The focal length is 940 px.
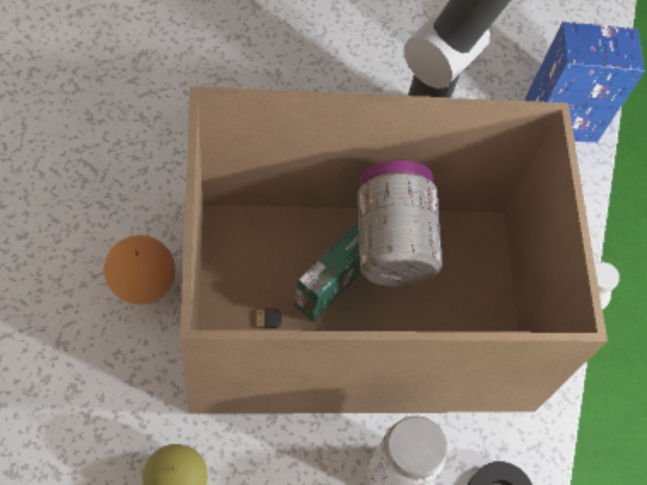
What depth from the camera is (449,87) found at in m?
1.059

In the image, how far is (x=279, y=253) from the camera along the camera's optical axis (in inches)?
42.76

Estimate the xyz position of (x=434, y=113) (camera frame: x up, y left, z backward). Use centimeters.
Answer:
(13.0, -11.3, -95.1)

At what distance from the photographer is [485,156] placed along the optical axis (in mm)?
1026

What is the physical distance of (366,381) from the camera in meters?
0.916

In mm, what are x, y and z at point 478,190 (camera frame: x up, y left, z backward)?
(61, -182, -1092)

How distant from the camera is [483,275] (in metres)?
1.099

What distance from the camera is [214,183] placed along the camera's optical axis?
1.064 metres

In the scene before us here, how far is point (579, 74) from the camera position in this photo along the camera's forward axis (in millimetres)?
1081

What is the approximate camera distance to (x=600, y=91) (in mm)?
1108

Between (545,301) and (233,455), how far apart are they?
0.366m

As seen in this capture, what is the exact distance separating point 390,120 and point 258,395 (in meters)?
0.309

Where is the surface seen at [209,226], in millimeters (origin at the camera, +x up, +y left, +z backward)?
(18, 132, -1094)

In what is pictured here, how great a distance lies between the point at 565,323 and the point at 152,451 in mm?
442

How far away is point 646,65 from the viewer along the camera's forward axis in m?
2.170
